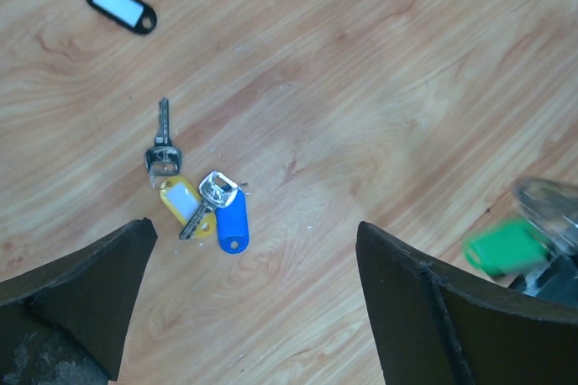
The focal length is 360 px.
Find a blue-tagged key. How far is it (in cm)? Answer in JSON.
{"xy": [231, 221], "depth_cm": 25.5}
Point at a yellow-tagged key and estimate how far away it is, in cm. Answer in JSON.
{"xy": [180, 198], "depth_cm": 24.8}
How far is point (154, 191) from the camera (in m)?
0.248
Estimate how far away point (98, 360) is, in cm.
10.3
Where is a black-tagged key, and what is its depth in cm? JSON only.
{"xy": [120, 3], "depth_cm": 23.6}
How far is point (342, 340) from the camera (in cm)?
28.2
